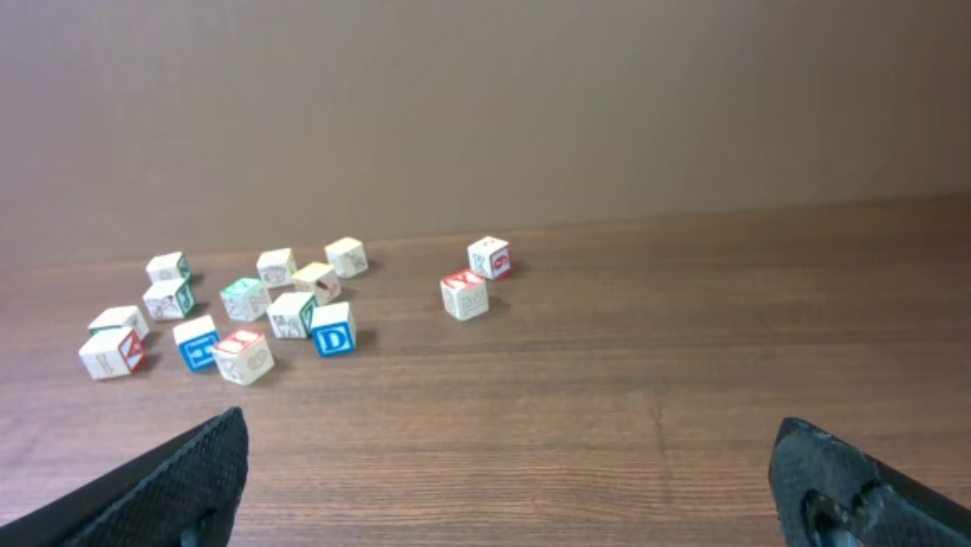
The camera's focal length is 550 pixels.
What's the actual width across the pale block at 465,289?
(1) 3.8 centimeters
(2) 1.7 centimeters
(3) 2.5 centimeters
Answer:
(1) 3.8 centimeters
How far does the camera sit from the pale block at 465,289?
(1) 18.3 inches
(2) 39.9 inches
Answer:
(1) 18.3 inches
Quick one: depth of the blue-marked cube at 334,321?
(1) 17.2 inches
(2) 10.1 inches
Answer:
(1) 17.2 inches
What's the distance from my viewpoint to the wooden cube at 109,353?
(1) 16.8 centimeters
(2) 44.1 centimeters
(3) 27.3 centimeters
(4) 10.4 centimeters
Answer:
(2) 44.1 centimeters
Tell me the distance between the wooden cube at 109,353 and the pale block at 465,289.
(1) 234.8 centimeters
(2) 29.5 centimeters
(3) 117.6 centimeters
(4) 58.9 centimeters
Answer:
(2) 29.5 centimeters
